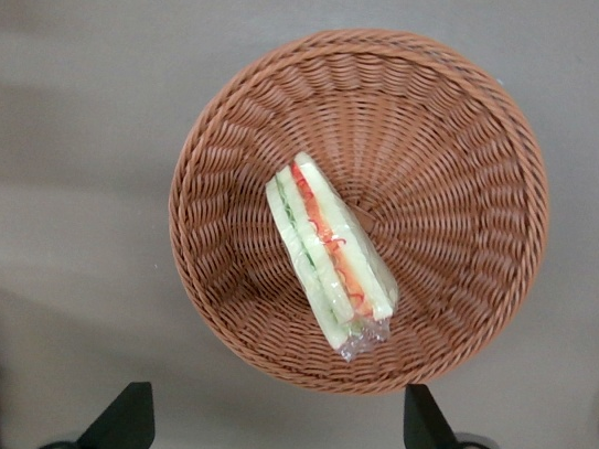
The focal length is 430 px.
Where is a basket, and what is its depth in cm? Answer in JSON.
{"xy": [464, 181], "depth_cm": 35.6}
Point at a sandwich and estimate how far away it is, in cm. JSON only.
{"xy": [328, 247], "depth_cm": 30.0}
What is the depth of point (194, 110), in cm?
36.2
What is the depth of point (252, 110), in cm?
32.6
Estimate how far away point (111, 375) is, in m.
0.448
